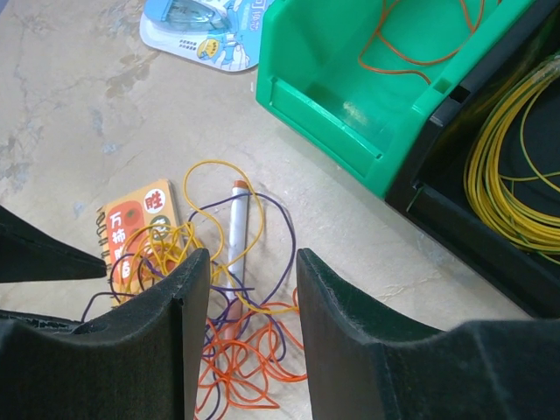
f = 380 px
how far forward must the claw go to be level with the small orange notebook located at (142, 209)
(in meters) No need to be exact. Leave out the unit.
0.13
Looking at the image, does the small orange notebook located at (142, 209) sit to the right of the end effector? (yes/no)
No
